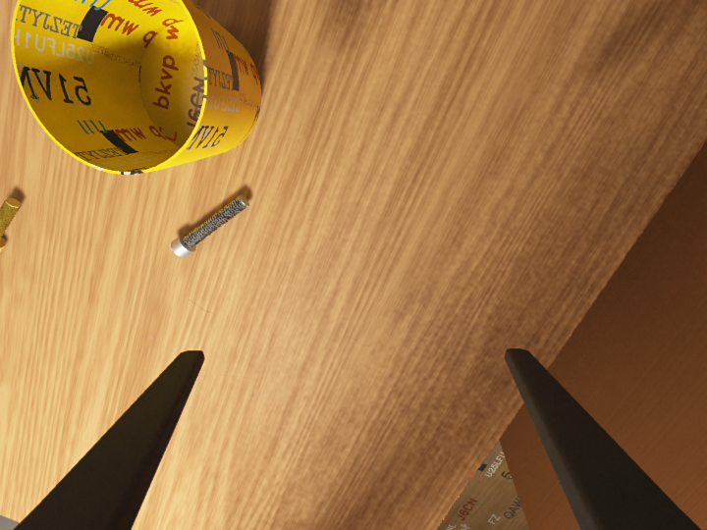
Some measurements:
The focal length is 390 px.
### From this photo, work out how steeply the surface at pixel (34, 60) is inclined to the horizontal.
88 degrees

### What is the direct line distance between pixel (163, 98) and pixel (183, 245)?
80 mm

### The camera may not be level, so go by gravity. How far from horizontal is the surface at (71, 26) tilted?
87 degrees

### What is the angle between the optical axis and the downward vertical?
19 degrees

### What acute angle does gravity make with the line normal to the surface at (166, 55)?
0 degrees

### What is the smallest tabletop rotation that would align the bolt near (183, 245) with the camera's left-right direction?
35 degrees

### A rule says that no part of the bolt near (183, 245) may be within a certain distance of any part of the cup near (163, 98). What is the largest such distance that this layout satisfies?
24 mm

